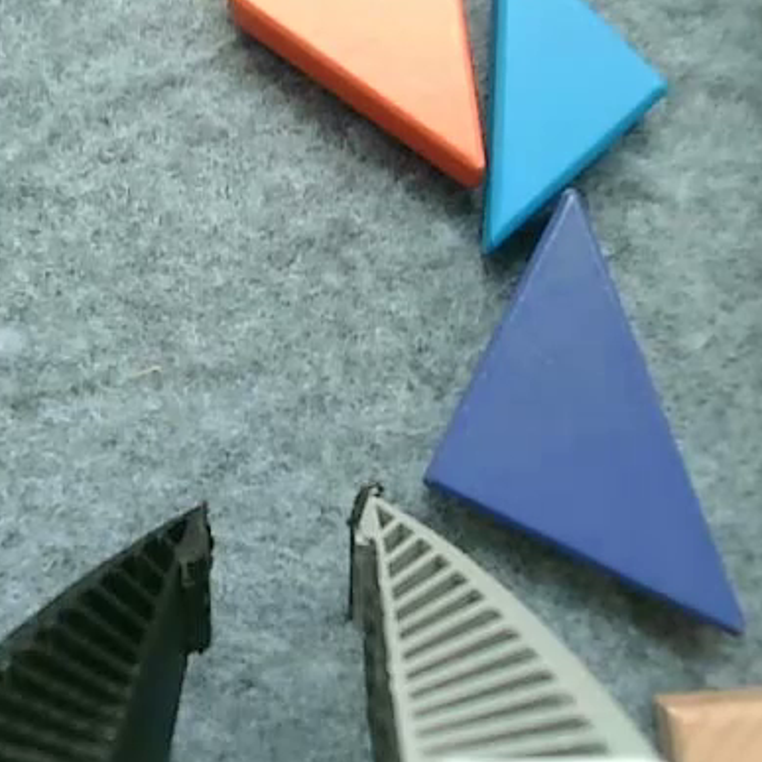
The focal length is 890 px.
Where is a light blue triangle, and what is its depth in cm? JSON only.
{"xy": [570, 89], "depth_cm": 12.9}
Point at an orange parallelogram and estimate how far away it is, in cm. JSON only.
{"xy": [361, 8], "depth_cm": 13.3}
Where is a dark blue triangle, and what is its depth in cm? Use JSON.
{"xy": [558, 444], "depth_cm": 12.4}
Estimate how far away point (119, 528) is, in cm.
14.1
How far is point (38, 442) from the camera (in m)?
0.144
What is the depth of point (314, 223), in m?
0.142
